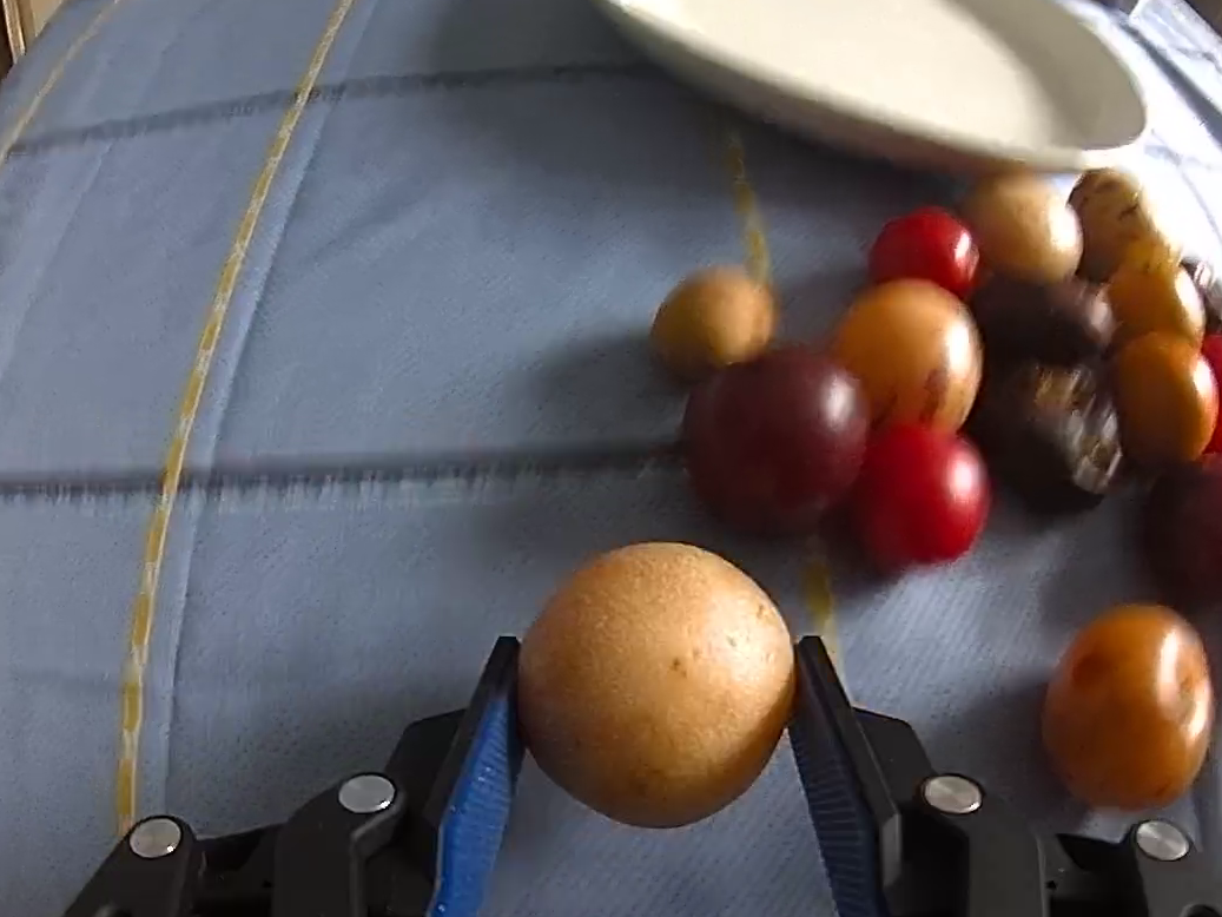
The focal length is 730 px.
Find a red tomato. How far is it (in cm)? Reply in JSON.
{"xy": [918, 502], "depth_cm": 14.2}
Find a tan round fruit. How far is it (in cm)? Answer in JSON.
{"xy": [656, 672], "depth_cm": 9.8}
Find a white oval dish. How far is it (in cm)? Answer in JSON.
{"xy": [846, 24], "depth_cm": 26.9}
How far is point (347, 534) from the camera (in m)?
0.15
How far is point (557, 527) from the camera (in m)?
0.16
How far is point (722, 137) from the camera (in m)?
0.23
